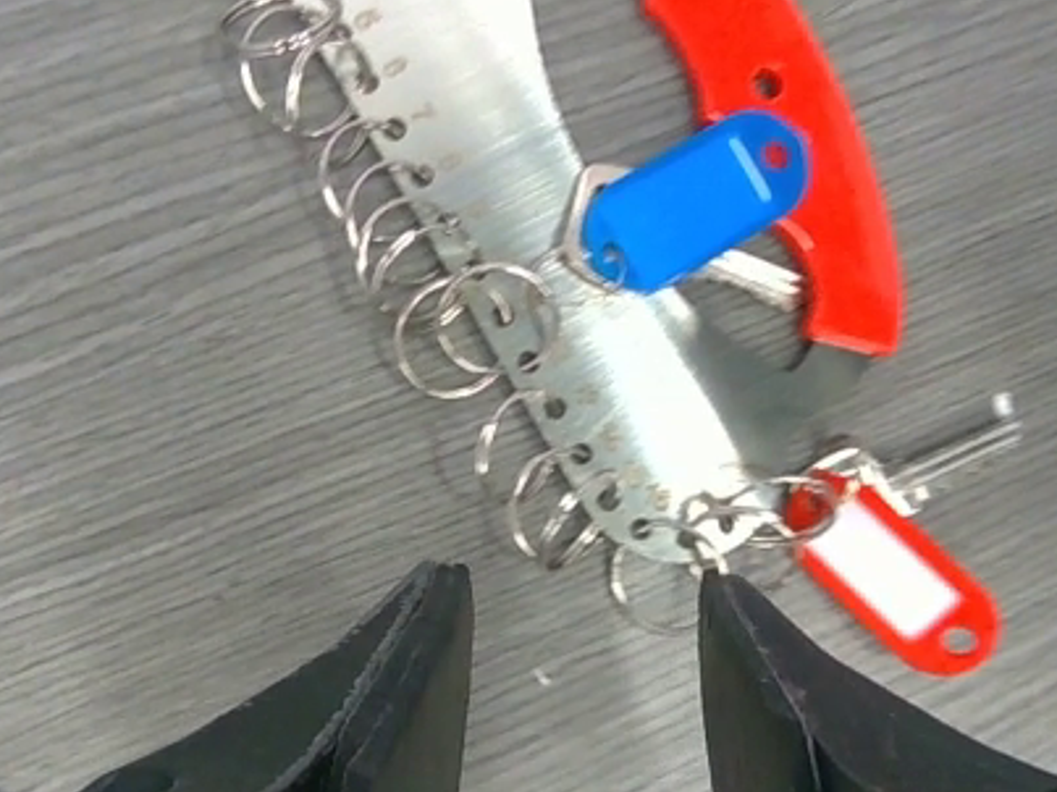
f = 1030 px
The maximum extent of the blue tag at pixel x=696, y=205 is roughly 50 millimeters.
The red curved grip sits 207 millimeters from the camera.
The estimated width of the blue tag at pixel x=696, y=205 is 22 millimeters.
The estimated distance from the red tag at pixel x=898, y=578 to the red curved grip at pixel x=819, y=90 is 99 millimeters.
